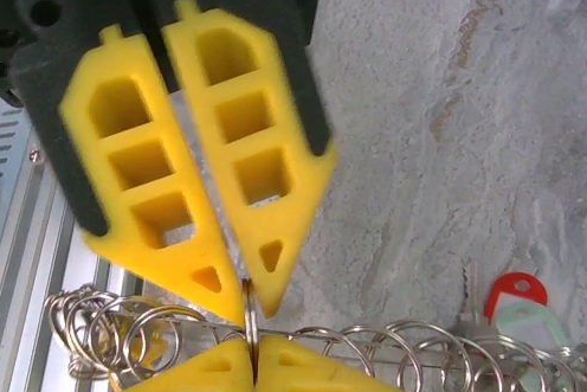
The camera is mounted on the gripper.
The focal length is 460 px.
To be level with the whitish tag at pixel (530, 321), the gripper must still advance 0.086 m.
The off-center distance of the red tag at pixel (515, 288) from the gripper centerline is 0.120 m to the right.
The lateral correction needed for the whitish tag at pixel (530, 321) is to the right.
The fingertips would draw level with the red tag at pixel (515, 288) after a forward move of 0.099 m.
